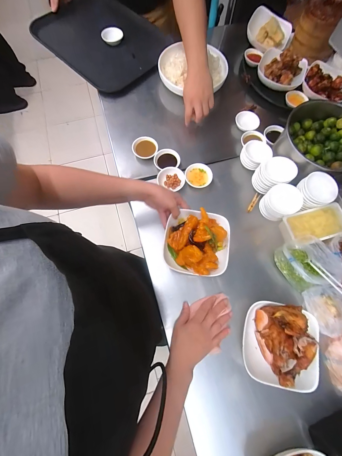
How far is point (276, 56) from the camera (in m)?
0.645
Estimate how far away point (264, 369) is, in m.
0.367
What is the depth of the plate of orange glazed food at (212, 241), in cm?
45.9
